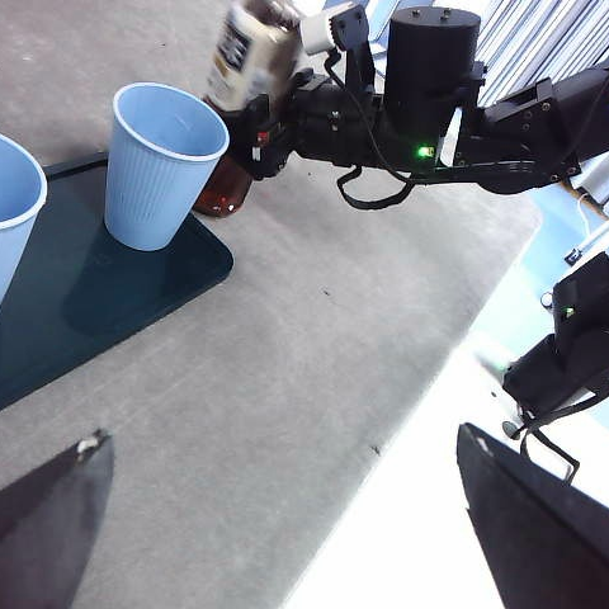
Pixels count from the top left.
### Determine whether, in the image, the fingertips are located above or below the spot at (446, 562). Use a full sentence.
The fingertips appear above the spot at (446, 562) in the image.

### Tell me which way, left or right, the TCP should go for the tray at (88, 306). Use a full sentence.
For alignment with the tray at (88, 306), the direction of travel is left.

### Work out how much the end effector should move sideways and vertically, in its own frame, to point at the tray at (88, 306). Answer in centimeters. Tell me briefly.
Go 14.2 centimeters left and 7.4 centimeters down.

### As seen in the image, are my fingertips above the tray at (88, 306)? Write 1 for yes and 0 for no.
0.

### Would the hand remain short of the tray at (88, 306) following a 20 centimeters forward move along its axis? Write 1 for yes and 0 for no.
1

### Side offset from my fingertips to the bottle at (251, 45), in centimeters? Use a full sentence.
The TCP must translate sideways to align with the bottle at (251, 45), by 2.6 centimeters left.

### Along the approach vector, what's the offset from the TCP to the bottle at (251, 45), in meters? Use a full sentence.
Ignoring sideways offset, the bottle at (251, 45) is ahead of the fingertips along the tool axis by 0.360 meters.

